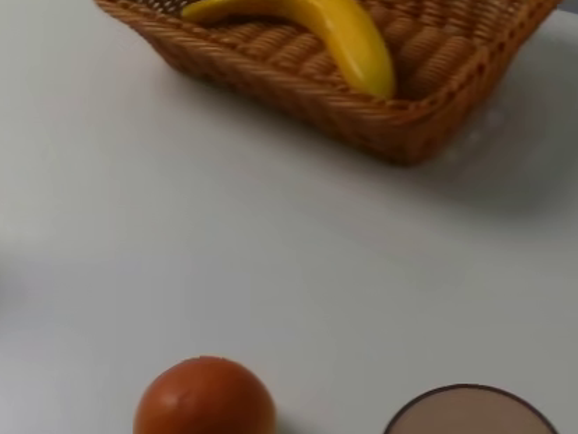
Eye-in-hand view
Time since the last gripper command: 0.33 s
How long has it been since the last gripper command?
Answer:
It has been 0.33 s since the last gripper command.
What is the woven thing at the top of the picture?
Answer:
It is a wicker-style basket.
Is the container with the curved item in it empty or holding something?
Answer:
It is holding something, a curved yellow item.
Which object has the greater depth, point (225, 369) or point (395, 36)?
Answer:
point (395, 36)
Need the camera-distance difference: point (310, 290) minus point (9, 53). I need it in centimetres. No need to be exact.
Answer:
-19 centimeters
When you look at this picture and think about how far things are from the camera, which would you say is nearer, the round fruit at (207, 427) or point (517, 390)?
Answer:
the round fruit at (207, 427)
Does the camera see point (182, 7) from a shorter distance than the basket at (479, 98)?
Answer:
nope
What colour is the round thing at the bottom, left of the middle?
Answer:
Reddish orange
